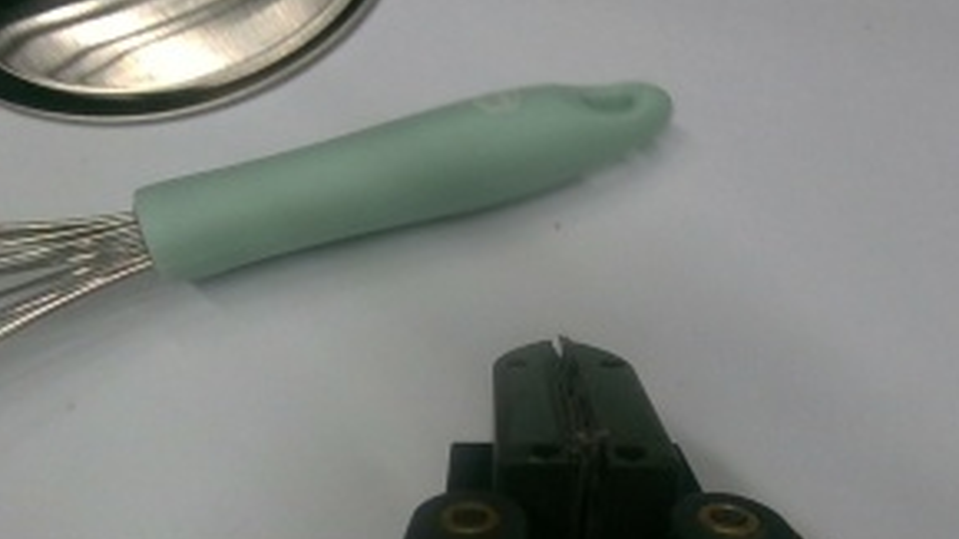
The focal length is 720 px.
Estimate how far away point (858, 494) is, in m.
0.156
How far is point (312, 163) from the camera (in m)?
0.163
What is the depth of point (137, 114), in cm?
18.7
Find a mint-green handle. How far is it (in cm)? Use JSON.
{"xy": [494, 150], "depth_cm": 16.8}
